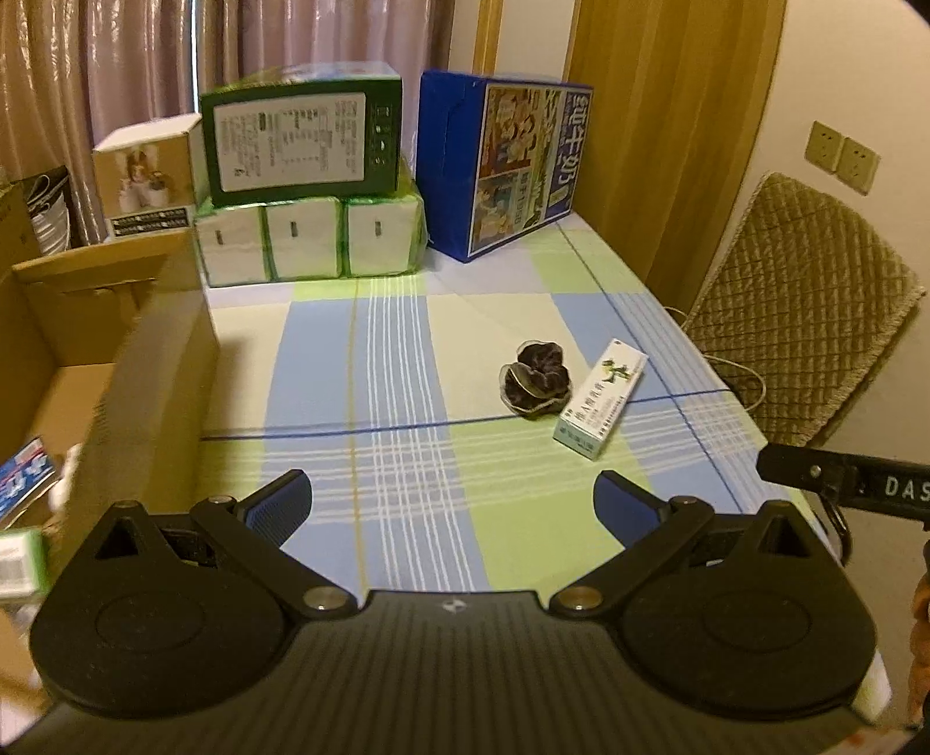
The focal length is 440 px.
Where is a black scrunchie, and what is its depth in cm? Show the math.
Pixel: (534, 384)
Edge pixels: (500, 385), (567, 372)
Apparent size = √((567 − 500)² + (385 − 372)²) = 68 px
Real size ≈ 5.7 cm
Distance = focal length × real size / apparent size = 440 × 5.7 / 68 = 36.9 cm
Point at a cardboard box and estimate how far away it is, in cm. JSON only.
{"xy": [499, 145], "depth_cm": 44.9}
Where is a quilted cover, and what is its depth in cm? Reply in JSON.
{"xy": [808, 297], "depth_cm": 59.8}
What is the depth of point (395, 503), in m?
0.29
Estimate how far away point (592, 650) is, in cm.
4.8
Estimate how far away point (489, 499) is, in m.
0.30
